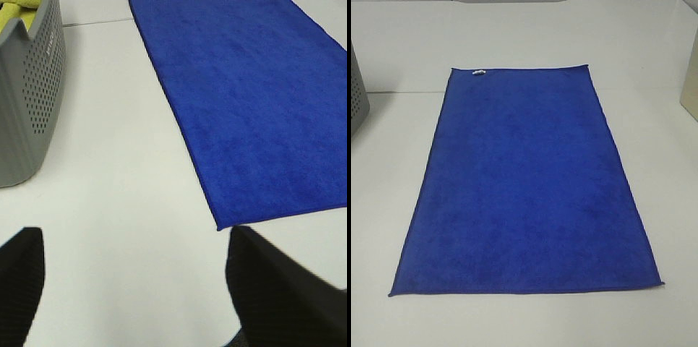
<question>What is the vertical displacement of the yellow-green cloth at (x=14, y=11) from the gripper axis in the end effector's frame? Answer in a sentence.</question>
<answer>The yellow-green cloth at (x=14, y=11) is 84 mm up.</answer>
<question>Is the yellow-green cloth at (x=14, y=11) left or right of the gripper, and by how much? Tell me briefly.</question>
<answer>Looks like 150 mm left.</answer>
<question>Estimate how much forward motion is left before the fingertips draw even with the yellow-green cloth at (x=14, y=11). Tell me briefly.</question>
<answer>About 399 mm, forward only.</answer>
